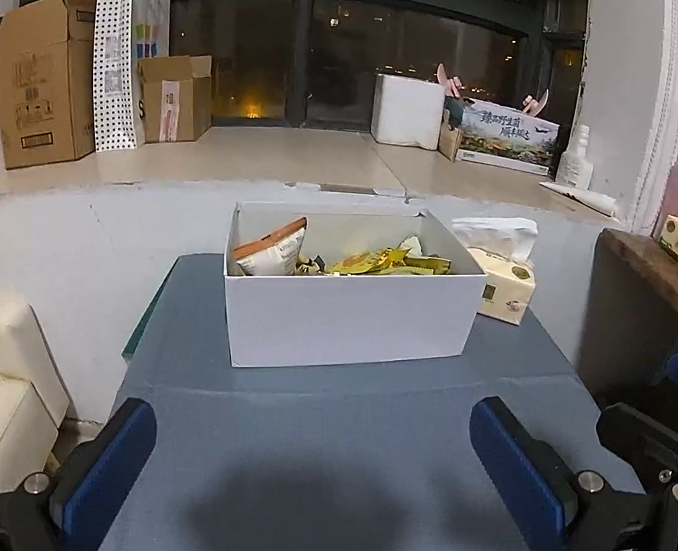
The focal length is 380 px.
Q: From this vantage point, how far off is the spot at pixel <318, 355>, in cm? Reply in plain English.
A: Roughly 41.9 centimetres from the viewpoint.
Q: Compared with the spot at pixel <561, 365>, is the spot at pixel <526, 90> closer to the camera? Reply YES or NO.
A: NO
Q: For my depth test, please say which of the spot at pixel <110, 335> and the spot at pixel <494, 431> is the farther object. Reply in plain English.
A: That's the spot at pixel <110, 335>.
